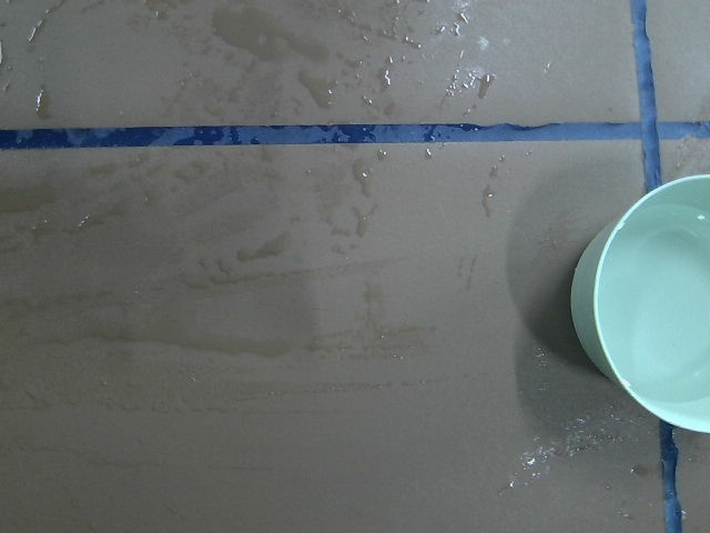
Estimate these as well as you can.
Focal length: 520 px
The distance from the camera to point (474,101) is 0.282 m.
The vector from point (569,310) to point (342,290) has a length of 0.124 m.
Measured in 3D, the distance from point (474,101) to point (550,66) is 0.049 m.
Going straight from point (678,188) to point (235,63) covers 0.230 m.
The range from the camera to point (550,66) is 0.287 m.
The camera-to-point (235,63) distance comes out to 0.273 m.
